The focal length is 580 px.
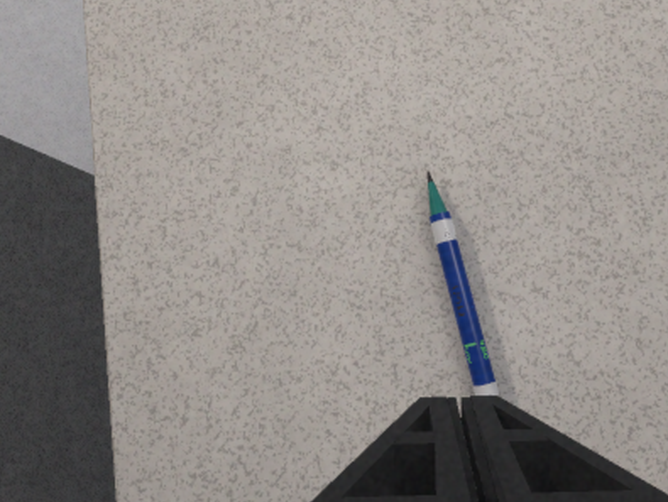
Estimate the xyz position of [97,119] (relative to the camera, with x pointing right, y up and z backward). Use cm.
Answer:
(-11.1, 6.3, -28.2)

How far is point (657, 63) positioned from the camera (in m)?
0.235

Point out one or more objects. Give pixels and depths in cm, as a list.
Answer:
- pen [460,294]: 23.0 cm

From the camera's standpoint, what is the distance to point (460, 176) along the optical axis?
0.245 metres

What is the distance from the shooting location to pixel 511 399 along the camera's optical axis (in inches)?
9.06

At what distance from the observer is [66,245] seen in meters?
0.859

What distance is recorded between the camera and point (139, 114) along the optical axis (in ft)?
0.912

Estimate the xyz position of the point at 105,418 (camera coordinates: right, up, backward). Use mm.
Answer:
(-321, -235, -886)

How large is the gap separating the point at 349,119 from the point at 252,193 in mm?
55

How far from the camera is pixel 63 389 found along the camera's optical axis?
0.806 metres

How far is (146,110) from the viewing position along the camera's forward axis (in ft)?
0.911

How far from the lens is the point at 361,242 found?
250 millimetres
